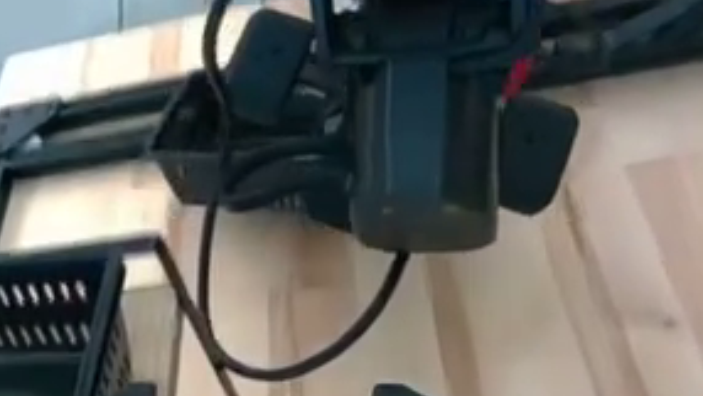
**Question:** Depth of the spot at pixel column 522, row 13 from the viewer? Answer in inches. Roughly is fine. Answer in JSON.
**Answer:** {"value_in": 12}

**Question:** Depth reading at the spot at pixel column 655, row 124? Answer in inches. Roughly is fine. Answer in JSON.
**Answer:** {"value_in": 23}

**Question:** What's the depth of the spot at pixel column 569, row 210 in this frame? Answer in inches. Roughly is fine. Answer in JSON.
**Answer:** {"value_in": 21}

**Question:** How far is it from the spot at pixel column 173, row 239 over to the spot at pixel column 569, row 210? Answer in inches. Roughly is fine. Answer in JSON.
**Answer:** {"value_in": 10}

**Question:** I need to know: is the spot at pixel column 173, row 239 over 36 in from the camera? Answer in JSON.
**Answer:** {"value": false}

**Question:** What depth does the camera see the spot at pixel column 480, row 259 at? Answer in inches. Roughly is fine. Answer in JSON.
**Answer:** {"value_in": 20}

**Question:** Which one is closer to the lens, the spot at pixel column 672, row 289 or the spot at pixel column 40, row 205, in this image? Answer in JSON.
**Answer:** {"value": "spot at pixel column 672, row 289"}

